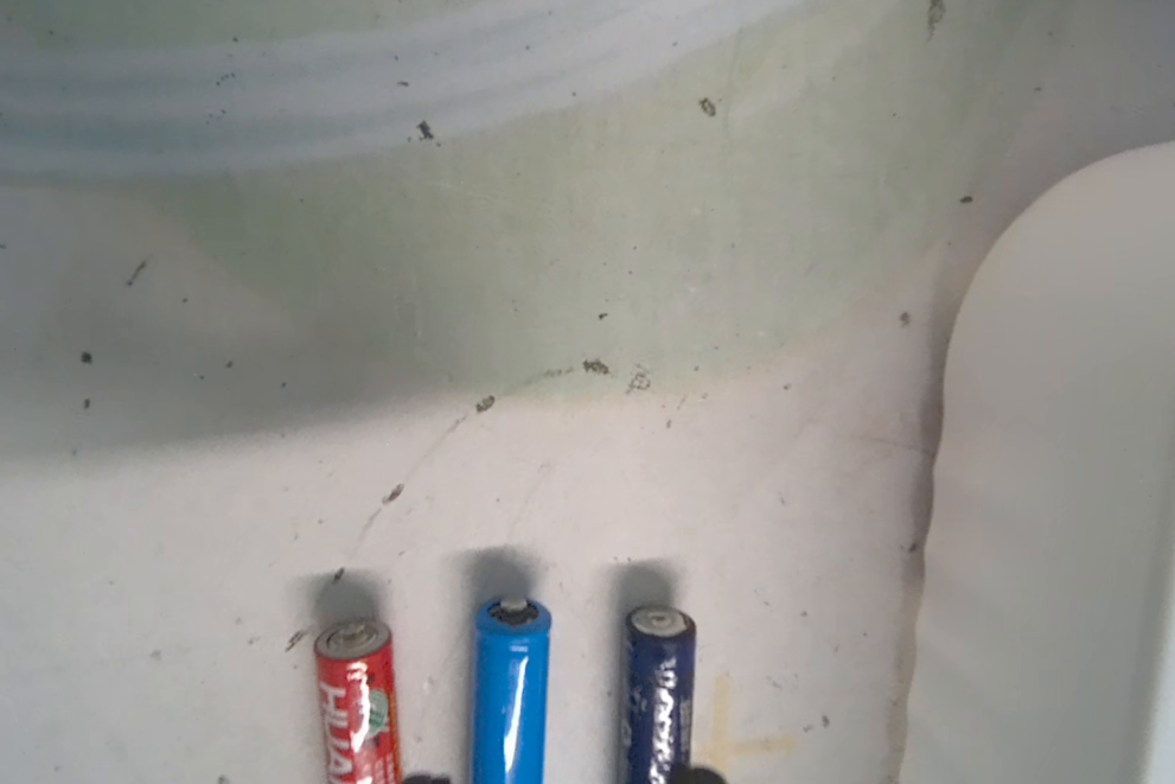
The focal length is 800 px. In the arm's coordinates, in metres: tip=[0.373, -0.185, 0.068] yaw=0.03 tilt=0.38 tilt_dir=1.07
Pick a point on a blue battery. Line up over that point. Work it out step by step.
Blue battery: at (509, 741)
Spot straight below the gripper: (503, 568)
Offset right in the picture ≈ -0.001 m
Offset up in the picture ≈ -0.026 m
Picture right, in the arm's axes = (cos(yaw), sin(yaw)) = (cos(0.03), sin(0.03)) = (1.000, 0.030)
Picture up, in the arm's axes = (-sin(yaw), cos(yaw)) = (-0.030, 1.000)
Move = offset right × picture right + offset up × picture up = -0.001 × (1.000, 0.030) + (-0.026) × (-0.030, 1.000) = (0.000, -0.026) m
New position = tip + move = (0.373, -0.185) + (0.000, -0.026) = (0.373, -0.211) m
Distance to move = √(0.000² + (-0.026)²) = 0.026 m
Lined up already (within 0.02 m)? 0.026 ≥ 0.02, so no
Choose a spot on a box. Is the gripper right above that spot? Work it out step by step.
Box: at (1046, 494)
Spot straight below the gripper: (503, 568)
Offset right in the picture ≈ 0.077 m
Offset up in the picture ≈ 0.022 m
Picture right, in the arm's axes = (cos(yaw), sin(yaw)) = (cos(0.03), sin(0.03)) = (1.000, 0.030)
Picture up, in the arm's axes = (-sin(yaw), cos(yaw)) = (-0.030, 1.000)
Move = offset right × picture right + offset up × picture up = 0.077 × (1.000, 0.030) + 0.022 × (-0.030, 1.000) = (0.076, 0.024) m
New position = tip + move = (0.373, -0.185) + (0.076, 0.024) = (0.449, -0.161) m
Distance to move = √(0.076² + 0.024²) = 0.080 m
Lined up (within 0.02 m)? 0.080 ≥ 0.02, so no
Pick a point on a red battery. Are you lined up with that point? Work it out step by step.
Red battery: at (358, 716)
Spot straight below the gripper: (503, 568)
Offset right in the picture ≈ -0.027 m
Offset up in the picture ≈ -0.018 m
Picture right, in the arm's axes = (cos(yaw), sin(yaw)) = (cos(0.03), sin(0.03)) = (1.000, 0.030)
Picture up, in the arm's axes = (-sin(yaw), cos(yaw)) = (-0.030, 1.000)
Move = offset right × picture right + offset up × picture up = -0.027 × (1.000, 0.030) + (-0.018) × (-0.030, 1.000) = (-0.026, -0.019) m
New position = tip + move = (0.373, -0.185) + (-0.026, -0.019) = (0.347, -0.204) m
Distance to move = √((-0.026)² + (-0.019)²) = 0.032 m
Lined up (within 0.02 m)? 0.032 ≥ 0.02, so no
